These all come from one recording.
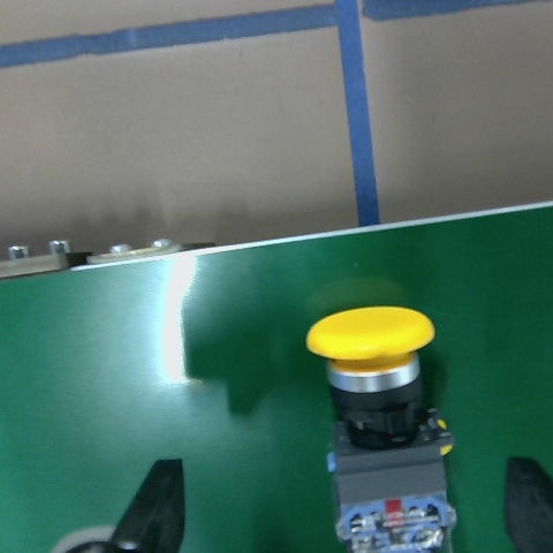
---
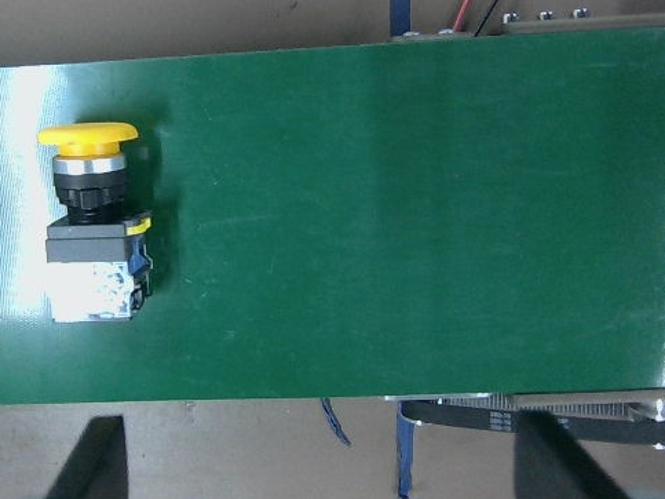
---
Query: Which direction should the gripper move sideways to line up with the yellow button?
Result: left
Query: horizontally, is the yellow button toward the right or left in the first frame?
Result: right
